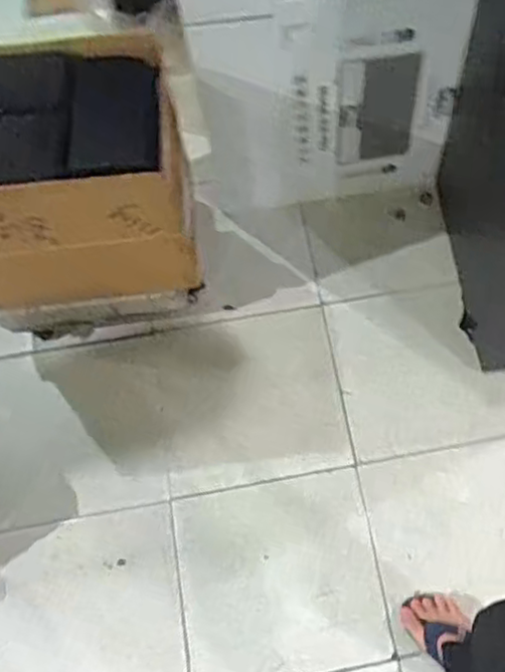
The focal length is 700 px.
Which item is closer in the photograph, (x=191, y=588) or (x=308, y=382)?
(x=191, y=588)

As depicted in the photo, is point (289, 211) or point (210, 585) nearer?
point (210, 585)

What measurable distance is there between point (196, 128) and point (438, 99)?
0.54m

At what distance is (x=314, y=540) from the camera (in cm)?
145.0

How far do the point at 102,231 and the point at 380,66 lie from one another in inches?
24.89

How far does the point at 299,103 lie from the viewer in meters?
1.51

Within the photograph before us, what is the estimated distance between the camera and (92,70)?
130.3cm

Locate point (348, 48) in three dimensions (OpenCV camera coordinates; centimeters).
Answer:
(18.8, -54.7, 137.4)

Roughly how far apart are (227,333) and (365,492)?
0.49 metres

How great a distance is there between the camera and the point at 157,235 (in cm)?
137.3

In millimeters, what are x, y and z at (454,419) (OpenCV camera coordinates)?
(460, 190, 1546)

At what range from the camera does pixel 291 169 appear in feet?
5.53

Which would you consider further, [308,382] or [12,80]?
[308,382]

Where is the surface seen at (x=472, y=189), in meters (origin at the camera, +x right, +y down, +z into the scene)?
(0.541, -0.359, 1.696)

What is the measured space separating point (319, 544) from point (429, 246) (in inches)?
31.52

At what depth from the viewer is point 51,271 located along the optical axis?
4.723 ft

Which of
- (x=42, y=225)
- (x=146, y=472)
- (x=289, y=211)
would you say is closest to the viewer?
(x=42, y=225)

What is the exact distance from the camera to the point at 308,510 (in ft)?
4.86

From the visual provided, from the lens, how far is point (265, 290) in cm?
169.7

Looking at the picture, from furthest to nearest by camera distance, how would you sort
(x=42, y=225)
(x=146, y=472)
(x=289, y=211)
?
(x=289, y=211)
(x=146, y=472)
(x=42, y=225)

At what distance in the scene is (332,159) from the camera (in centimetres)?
165.5

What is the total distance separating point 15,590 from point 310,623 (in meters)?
0.59

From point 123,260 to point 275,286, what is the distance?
0.41m
